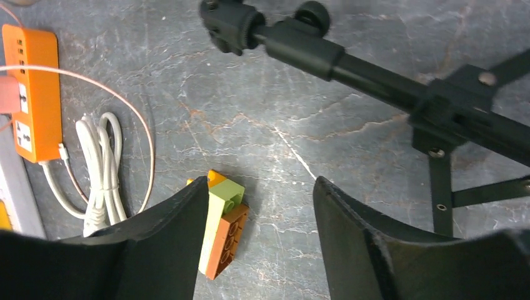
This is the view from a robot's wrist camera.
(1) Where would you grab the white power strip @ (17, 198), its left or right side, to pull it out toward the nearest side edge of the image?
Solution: left
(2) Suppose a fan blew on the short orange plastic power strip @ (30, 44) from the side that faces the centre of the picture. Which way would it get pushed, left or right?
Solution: left
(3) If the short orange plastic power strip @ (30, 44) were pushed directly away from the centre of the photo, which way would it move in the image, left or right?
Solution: left
